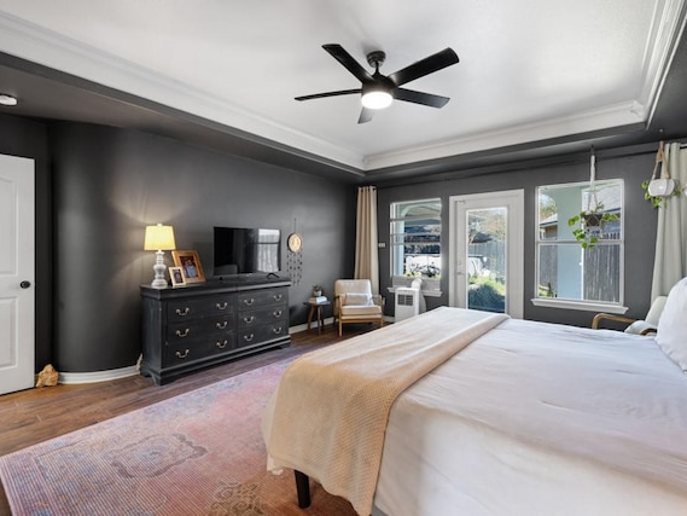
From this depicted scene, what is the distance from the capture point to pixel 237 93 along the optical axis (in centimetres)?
327

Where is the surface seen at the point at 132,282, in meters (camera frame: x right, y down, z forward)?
(-2.21, 0.25, 3.53)

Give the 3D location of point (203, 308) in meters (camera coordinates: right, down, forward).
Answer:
(-1.47, 0.53, 3.54)

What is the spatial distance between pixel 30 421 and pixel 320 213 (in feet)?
13.7

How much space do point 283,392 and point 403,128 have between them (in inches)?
139

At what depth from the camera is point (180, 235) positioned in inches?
154

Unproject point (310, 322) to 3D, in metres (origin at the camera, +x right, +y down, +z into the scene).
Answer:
(-0.52, 1.02, 5.40)

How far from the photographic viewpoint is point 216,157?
4.23 meters

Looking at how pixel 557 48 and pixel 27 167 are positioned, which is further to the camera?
pixel 27 167

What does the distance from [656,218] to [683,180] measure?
18.4 inches

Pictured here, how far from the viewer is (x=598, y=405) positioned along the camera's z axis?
1355 mm

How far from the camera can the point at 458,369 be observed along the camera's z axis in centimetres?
175

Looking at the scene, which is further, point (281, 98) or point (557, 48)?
point (281, 98)

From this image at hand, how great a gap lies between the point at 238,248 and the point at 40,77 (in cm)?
231

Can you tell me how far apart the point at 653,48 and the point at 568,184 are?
205 centimetres

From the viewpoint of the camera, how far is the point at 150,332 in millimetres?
3359

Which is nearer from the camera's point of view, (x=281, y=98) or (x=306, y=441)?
(x=306, y=441)

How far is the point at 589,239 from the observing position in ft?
13.4

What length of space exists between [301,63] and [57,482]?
3185mm

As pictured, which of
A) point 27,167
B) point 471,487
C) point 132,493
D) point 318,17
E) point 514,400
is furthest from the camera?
point 27,167

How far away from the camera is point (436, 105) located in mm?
2746

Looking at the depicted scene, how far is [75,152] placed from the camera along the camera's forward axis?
322 centimetres

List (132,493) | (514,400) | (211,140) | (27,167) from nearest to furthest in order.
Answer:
1. (514,400)
2. (132,493)
3. (27,167)
4. (211,140)
